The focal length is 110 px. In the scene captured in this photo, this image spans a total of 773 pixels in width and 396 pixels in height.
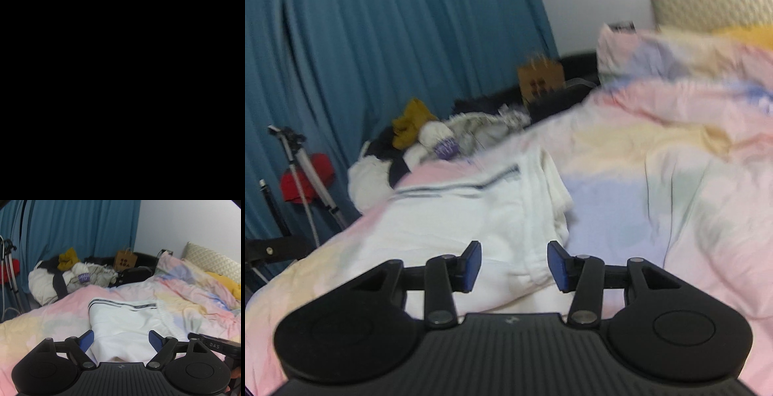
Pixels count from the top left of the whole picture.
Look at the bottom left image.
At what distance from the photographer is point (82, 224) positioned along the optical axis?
1.144m

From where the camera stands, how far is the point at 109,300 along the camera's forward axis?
441 mm

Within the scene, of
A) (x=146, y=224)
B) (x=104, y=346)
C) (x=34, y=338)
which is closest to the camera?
(x=104, y=346)

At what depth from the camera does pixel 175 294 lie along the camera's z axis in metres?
0.771

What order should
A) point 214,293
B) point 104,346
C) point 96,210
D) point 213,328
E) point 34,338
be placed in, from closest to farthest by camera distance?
point 104,346, point 34,338, point 213,328, point 214,293, point 96,210

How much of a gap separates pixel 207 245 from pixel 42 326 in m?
1.745

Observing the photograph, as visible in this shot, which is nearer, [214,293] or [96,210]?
[214,293]

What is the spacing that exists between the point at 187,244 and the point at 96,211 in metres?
1.319

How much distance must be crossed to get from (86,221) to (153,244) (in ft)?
3.557

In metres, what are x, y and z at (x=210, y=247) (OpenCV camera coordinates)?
(1.113, -0.739, 0.948)

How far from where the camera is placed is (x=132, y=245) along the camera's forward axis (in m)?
1.861

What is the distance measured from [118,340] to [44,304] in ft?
2.658

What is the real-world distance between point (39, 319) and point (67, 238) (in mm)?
1231

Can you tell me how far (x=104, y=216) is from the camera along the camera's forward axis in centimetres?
124.2

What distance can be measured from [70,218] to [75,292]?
3.880 feet

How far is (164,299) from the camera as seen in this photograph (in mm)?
687

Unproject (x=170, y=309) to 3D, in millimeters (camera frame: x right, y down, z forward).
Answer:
(275, 19, 596)

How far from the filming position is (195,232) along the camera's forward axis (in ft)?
3.329

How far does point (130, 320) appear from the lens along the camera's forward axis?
0.411 metres

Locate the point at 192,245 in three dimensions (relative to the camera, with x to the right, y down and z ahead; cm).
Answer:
(86.0, -73.7, 103.8)

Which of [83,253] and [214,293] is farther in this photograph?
[83,253]

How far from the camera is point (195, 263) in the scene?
3.494 ft

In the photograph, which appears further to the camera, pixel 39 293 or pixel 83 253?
pixel 83 253
